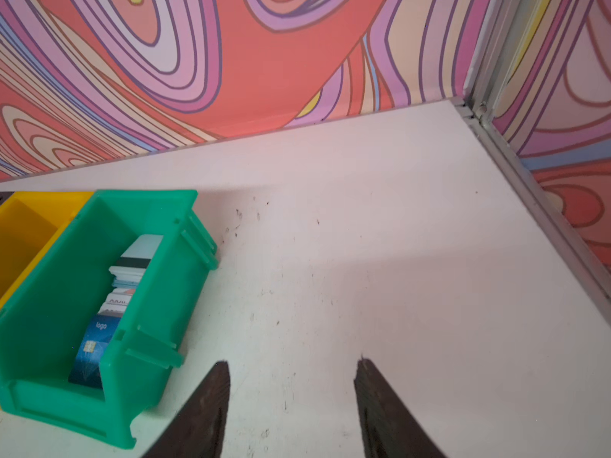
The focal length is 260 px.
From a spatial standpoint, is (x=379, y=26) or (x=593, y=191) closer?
(x=593, y=191)

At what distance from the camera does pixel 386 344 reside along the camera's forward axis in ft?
0.695

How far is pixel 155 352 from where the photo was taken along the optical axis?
187 millimetres

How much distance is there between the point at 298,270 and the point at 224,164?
21.6cm

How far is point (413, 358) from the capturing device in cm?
20.4

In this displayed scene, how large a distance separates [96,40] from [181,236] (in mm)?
349

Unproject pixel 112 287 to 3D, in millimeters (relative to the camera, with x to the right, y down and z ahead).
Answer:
(-210, 60, 269)

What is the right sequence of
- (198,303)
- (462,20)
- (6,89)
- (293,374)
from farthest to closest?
(6,89) → (462,20) → (198,303) → (293,374)

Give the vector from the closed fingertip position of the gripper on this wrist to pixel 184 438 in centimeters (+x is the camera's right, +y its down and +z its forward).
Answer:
(-2.3, -0.4, -3.5)

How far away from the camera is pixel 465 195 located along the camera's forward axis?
288 millimetres

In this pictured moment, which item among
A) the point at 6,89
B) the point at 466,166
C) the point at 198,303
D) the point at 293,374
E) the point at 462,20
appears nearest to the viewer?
the point at 293,374

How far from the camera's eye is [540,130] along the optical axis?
33.0 centimetres

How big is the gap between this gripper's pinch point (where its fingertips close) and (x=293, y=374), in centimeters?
12.9

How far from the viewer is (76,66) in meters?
0.375

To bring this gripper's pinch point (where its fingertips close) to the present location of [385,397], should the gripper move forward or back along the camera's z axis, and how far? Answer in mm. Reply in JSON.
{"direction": "back", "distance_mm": 20}

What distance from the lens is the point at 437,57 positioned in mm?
387

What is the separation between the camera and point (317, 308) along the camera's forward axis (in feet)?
0.778

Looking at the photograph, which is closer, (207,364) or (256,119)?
(207,364)

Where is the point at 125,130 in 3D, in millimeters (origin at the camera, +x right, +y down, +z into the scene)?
(-325, -167, 449)

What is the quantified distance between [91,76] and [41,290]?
0.346 m

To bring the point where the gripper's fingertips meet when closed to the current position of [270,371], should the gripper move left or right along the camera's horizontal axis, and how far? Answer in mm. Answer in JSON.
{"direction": "left", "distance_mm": 24}

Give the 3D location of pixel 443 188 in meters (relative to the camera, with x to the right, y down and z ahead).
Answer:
(0.156, -0.043, 0.299)

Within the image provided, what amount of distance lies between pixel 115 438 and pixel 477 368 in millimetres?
257

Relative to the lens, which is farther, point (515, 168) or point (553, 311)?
point (515, 168)

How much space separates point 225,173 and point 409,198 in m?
0.255

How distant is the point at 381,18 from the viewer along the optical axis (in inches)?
13.77

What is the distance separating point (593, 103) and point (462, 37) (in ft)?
0.600
